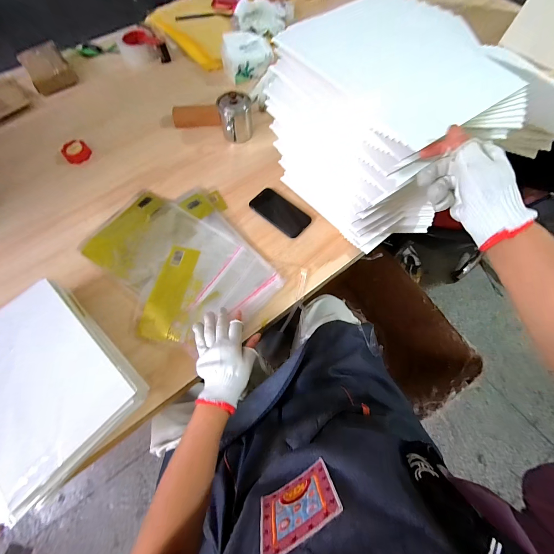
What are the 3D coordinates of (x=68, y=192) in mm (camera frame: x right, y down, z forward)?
(-536, -218, 669)

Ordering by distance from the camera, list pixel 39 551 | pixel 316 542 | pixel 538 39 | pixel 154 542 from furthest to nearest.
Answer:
pixel 39 551 → pixel 538 39 → pixel 154 542 → pixel 316 542

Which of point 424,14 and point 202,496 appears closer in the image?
point 202,496

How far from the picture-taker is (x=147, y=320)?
527mm

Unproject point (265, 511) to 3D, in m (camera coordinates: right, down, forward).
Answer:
(-0.012, 0.239, 0.267)

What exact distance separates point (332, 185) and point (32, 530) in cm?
157.5

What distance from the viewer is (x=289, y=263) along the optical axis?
23.33 inches

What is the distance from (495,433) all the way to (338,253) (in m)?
1.258

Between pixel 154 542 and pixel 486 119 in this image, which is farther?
pixel 486 119

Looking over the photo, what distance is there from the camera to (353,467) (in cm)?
26.1

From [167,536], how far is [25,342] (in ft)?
1.200

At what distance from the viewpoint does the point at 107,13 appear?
1551mm

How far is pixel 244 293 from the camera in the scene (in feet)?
1.865

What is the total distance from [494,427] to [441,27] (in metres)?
1.497

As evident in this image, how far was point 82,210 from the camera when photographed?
66.5 centimetres

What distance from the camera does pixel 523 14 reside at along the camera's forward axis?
0.803m

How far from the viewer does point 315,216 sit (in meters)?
0.640

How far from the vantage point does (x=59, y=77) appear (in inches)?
30.03

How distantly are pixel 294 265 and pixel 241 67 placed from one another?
2.095 feet

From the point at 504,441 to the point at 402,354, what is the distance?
54.3 centimetres

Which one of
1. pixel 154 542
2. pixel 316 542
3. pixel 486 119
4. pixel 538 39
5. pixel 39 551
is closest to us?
pixel 316 542

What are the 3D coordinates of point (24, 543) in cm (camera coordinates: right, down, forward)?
(-91.8, 96.4, 94.6)

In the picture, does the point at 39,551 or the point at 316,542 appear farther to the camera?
the point at 39,551
